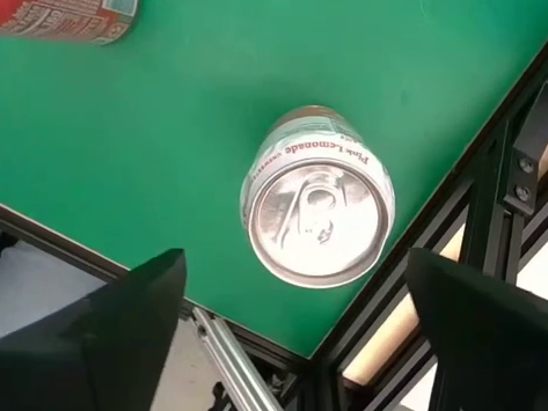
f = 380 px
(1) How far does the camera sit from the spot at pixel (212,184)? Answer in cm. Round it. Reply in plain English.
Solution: The camera sees the spot at pixel (212,184) at a depth of 27 cm.
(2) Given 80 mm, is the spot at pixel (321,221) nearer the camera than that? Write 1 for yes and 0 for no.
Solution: 0
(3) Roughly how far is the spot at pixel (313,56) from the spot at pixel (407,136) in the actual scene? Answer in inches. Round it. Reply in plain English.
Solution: The distance of the spot at pixel (313,56) from the spot at pixel (407,136) is about 3 in.
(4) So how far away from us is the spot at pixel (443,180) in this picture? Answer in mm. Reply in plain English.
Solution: From where the picture was taken, the spot at pixel (443,180) is about 259 mm away.
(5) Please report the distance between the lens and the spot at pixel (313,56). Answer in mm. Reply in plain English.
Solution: Measured from the camera, the spot at pixel (313,56) is 235 mm away.
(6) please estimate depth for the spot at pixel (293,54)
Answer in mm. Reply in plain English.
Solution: Seen from the camera, the spot at pixel (293,54) lies at a depth of 236 mm.
